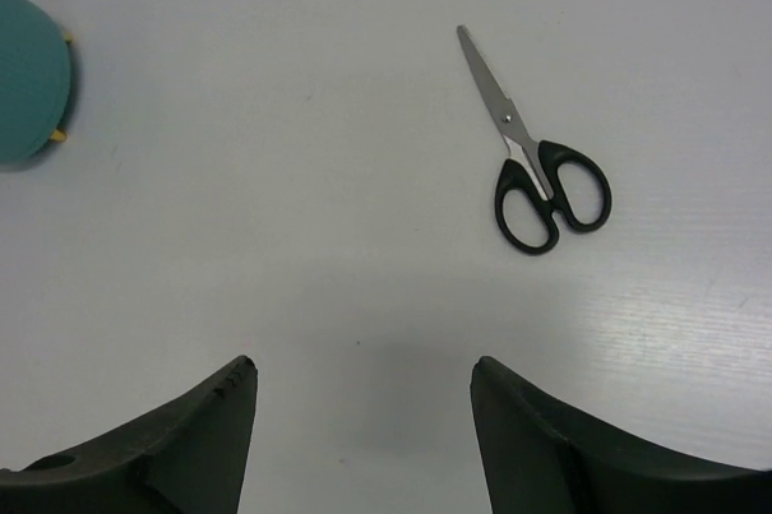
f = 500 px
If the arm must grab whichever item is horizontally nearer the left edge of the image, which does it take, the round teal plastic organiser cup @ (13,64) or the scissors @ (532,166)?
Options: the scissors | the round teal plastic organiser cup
the round teal plastic organiser cup
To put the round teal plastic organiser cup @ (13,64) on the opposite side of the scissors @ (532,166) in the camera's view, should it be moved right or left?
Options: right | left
right
